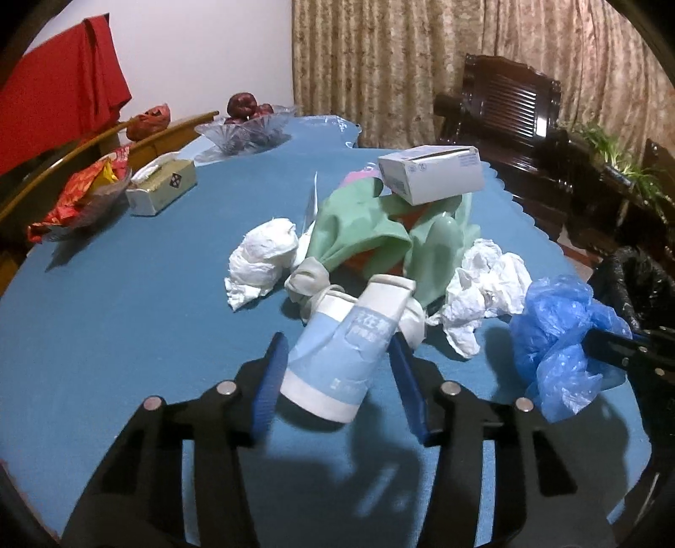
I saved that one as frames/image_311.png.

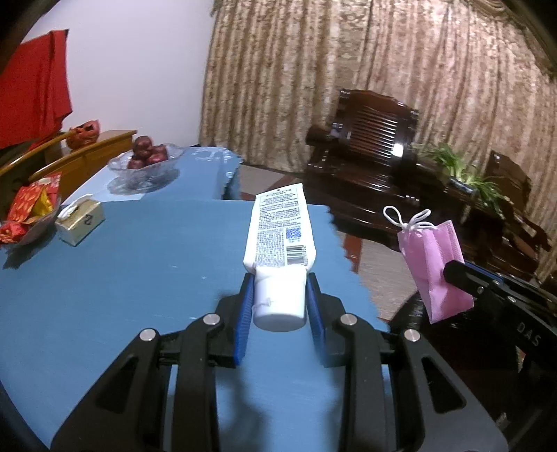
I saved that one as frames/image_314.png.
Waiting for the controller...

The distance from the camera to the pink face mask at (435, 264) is 136 millimeters.
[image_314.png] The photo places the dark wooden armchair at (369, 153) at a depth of 1593 millimeters.
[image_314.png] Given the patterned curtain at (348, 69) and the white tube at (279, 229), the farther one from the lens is the patterned curtain.
